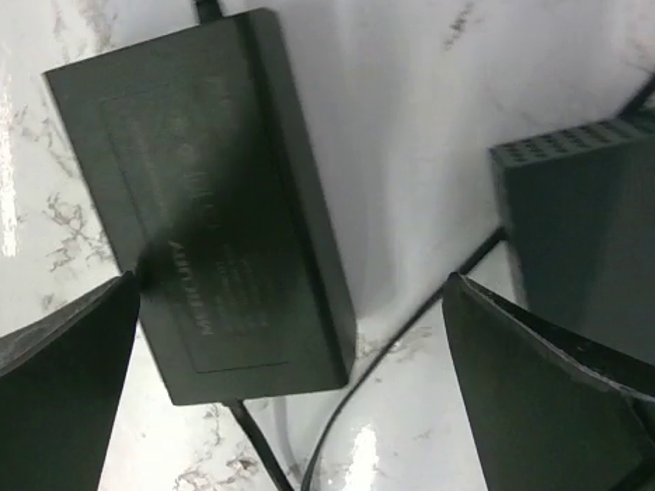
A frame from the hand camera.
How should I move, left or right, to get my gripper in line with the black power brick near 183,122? Left.
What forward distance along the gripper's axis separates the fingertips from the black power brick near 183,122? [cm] Around 2.5 cm.
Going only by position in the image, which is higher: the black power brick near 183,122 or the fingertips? The black power brick near 183,122.
